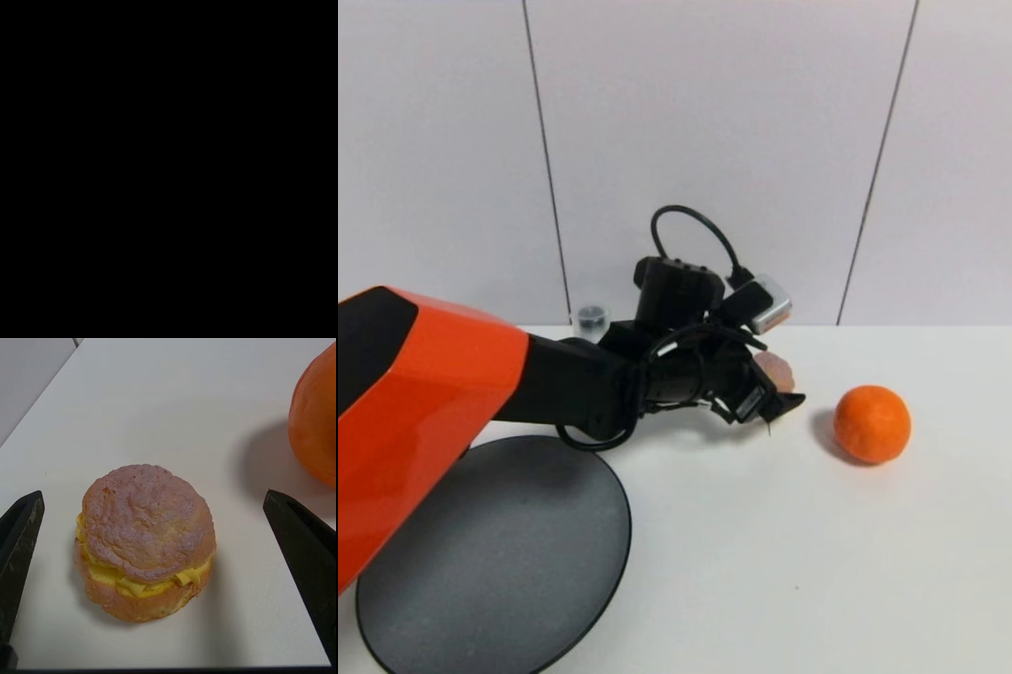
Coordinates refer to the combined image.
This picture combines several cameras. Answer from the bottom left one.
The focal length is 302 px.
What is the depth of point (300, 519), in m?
0.102
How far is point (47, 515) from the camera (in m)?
0.216
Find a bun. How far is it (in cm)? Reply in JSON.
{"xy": [144, 543], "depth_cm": 12.7}
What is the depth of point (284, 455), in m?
0.189
